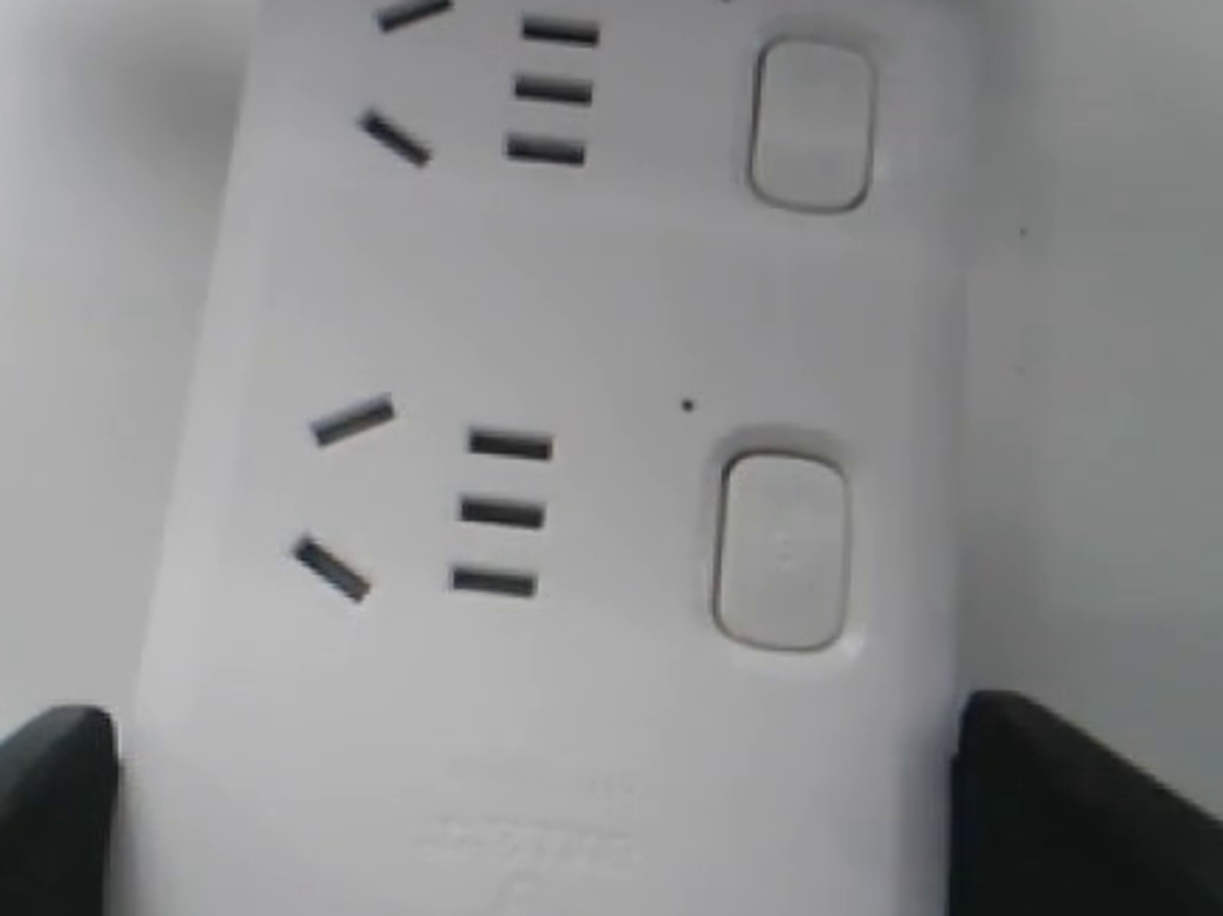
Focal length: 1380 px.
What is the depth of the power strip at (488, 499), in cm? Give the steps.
True span ≈ 6.9 cm
Edges: (178, 479), (952, 529)
Span in pixels = √((952 − 178)² + (529 − 479)²) = 776 px
Depth = focal length × true span / span in pixels = 1380 × 6.9 / 776 = 12.3 cm
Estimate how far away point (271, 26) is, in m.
0.13
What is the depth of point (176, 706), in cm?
11.6
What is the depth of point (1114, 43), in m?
0.17
